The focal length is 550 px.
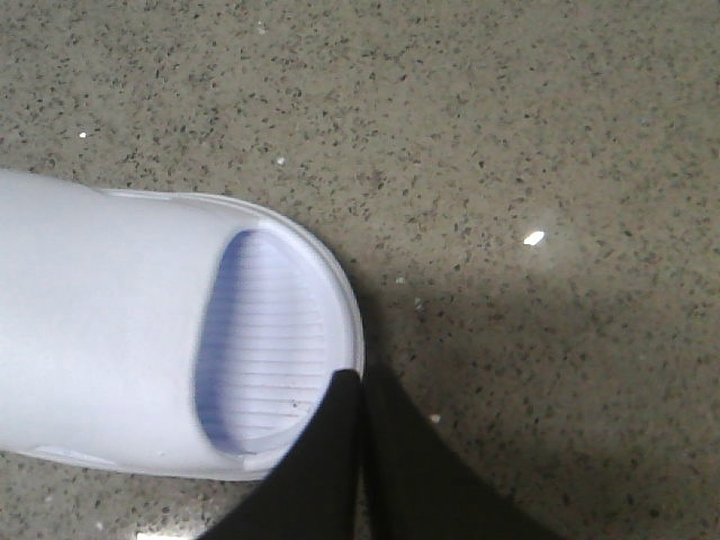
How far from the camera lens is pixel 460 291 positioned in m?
0.21

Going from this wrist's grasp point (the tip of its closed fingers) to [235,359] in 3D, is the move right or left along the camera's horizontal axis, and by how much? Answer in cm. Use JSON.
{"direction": "left", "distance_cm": 4.3}

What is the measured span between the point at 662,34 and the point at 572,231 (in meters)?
0.10

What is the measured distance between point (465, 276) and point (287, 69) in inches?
4.85

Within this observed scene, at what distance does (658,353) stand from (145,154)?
216mm

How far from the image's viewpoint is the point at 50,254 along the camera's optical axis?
0.17m

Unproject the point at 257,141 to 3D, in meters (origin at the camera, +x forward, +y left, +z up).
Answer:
(0.236, 0.046, 0.050)

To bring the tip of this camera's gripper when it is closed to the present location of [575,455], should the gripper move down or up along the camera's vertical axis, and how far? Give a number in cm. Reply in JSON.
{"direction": "down", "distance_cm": 3.4}

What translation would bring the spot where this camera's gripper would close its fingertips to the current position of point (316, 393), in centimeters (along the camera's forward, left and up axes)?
(5.9, 1.6, -1.1)

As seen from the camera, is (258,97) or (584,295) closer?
(584,295)

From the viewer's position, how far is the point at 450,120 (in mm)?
234

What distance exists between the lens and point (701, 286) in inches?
8.03

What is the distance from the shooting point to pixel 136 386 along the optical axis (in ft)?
0.52

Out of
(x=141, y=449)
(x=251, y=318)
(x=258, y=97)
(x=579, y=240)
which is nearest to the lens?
(x=141, y=449)

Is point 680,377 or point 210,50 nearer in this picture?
point 680,377

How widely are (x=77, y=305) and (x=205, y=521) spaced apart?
8.4 cm

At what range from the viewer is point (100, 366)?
0.521 ft

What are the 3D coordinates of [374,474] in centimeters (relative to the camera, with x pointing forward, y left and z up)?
(9.5, -0.2, -3.7)

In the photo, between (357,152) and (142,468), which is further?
(357,152)

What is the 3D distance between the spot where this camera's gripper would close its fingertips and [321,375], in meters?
0.06

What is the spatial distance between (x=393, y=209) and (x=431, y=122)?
4.4 centimetres

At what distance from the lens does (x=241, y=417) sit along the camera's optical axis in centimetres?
17.5

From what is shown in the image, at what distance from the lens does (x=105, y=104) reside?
247 millimetres

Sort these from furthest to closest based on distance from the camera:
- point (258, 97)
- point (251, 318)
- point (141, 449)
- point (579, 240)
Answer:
point (258, 97), point (579, 240), point (251, 318), point (141, 449)

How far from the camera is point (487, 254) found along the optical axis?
0.21 metres

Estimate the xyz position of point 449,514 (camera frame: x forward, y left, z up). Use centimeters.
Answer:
(6.4, -1.0, -3.0)

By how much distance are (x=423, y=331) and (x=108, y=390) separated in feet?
0.35
